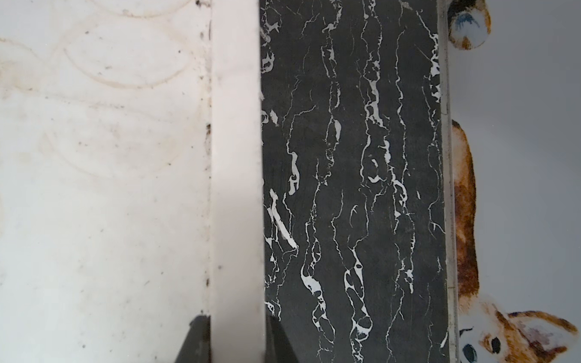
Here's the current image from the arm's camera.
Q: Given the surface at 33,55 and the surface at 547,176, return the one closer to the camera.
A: the surface at 33,55
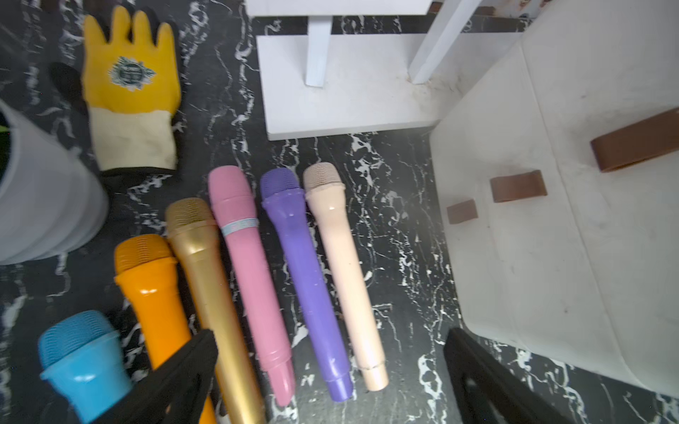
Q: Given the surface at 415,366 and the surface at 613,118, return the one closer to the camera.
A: the surface at 613,118
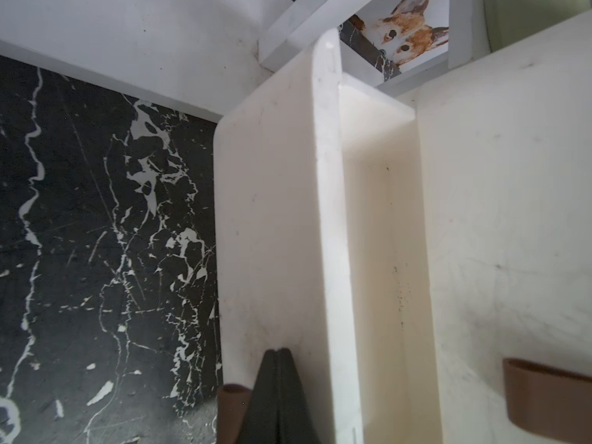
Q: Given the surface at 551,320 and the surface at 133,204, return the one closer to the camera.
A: the surface at 551,320
